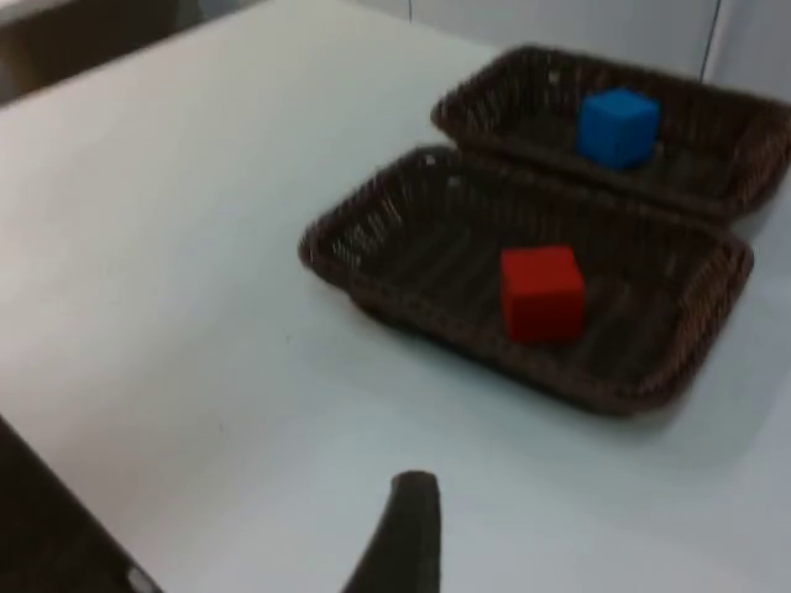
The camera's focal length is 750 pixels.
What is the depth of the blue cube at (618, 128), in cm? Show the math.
True span: about 6.9 cm
Edges: (578, 122), (657, 134)
Span in the image = sqrt((657 - 578)^2 + (134 - 122)^2) = 80 px
Distance from the camera = focal length * true span / span in the image = 750 * 6.9 / 80 = 64.7 cm
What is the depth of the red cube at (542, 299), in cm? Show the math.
True span: about 6.7 cm
Edges: (540, 248), (545, 341)
Span in the image = sqrt((545 - 540)^2 + (341 - 248)^2) = 93 px
Distance from the camera = focal length * true span / span in the image = 750 * 6.7 / 93 = 54.0 cm
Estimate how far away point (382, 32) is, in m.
0.986
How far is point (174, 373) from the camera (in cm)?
55.4
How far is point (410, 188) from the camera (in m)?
0.642
